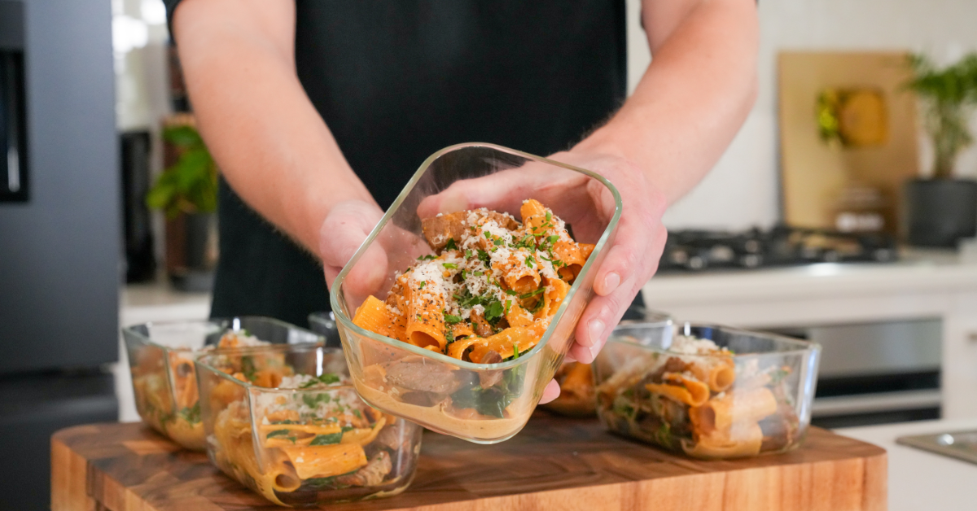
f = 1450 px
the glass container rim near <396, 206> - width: 145mm
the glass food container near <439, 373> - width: 148mm
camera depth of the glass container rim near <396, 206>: 994mm
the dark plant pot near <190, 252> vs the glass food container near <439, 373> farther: The dark plant pot
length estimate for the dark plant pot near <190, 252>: 127mm
